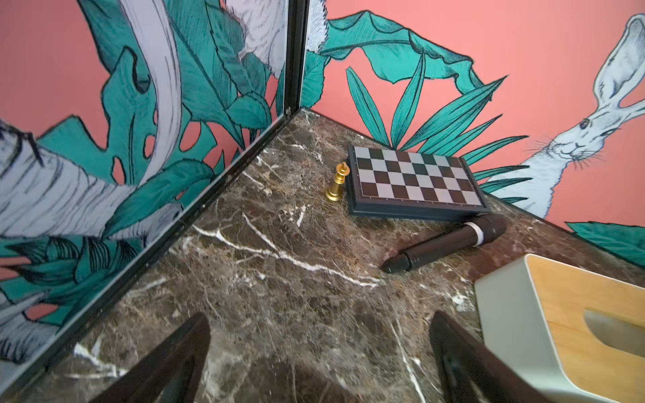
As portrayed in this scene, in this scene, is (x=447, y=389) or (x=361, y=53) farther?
(x=361, y=53)

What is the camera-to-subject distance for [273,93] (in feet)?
1.68

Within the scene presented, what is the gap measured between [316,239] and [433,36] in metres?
0.38

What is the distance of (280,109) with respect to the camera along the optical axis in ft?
1.90

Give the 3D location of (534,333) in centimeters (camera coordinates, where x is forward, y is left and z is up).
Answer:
(24.9, -24.0, -14.3)

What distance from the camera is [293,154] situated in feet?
1.48

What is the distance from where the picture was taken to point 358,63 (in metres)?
0.46

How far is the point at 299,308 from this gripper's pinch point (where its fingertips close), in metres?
0.22

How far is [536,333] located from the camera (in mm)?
247

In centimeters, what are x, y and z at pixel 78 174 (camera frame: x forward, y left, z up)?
(23.1, 24.4, 2.0)

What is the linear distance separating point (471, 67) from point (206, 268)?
0.52 m

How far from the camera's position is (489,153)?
46.0 centimetres

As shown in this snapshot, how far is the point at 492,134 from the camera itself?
43.7 centimetres

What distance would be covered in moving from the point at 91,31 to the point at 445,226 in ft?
1.69

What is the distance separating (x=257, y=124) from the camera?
501mm

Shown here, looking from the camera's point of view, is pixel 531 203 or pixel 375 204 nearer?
pixel 375 204

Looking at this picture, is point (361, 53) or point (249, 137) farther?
point (249, 137)

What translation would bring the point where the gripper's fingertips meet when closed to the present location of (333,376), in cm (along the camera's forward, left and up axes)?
(16.6, -1.9, -14.6)

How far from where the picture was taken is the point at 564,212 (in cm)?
46.6

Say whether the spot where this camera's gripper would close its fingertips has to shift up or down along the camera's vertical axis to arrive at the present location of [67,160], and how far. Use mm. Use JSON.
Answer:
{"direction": "up", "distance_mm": 83}

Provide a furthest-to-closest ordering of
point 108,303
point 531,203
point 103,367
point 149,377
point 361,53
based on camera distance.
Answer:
point 531,203 > point 361,53 > point 108,303 > point 103,367 > point 149,377

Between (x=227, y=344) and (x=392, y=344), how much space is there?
20.3 cm

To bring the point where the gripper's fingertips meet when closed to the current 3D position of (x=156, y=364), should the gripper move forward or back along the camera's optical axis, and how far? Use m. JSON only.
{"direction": "back", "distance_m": 0.028}

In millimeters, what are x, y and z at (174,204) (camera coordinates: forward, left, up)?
(366, 230, -14)

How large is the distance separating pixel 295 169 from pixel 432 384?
354 mm

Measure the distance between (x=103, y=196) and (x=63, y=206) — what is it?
0.04 metres

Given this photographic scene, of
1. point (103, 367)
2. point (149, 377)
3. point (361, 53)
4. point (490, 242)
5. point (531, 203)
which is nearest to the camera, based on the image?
point (149, 377)
